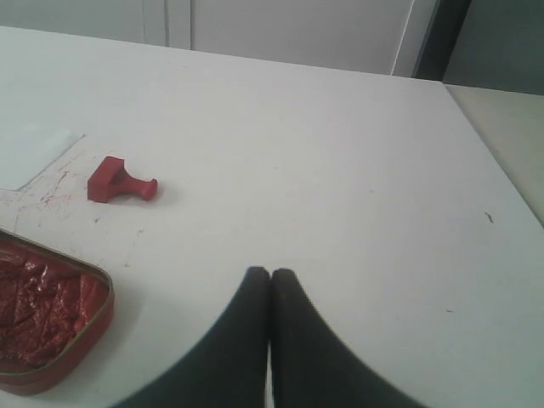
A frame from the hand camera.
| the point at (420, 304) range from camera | 31.2 cm. |
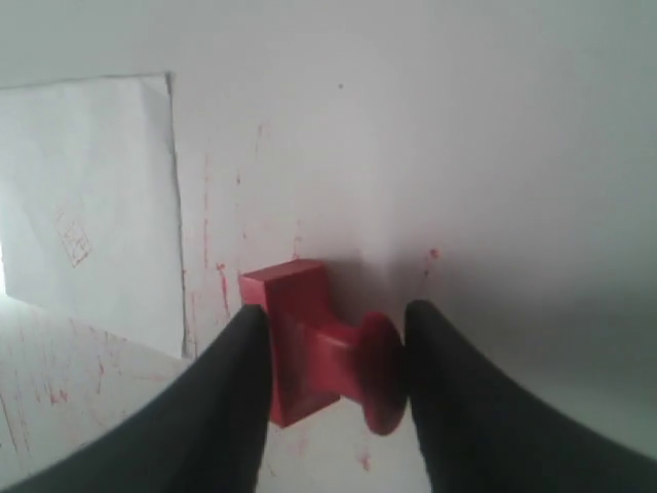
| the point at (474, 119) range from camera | 12.3 cm. |
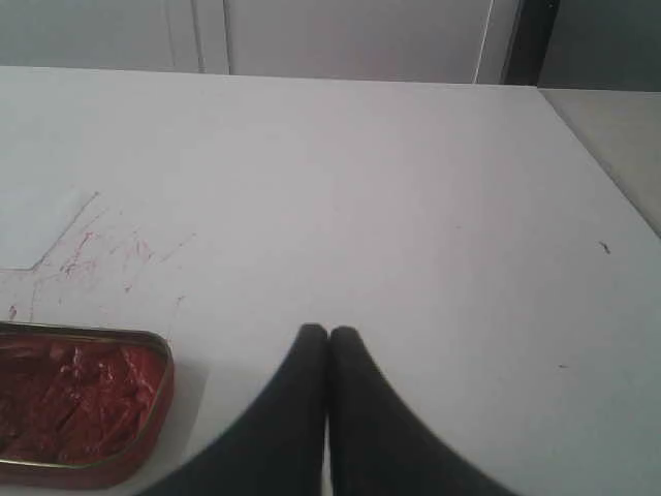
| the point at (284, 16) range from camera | 76.7 cm. |
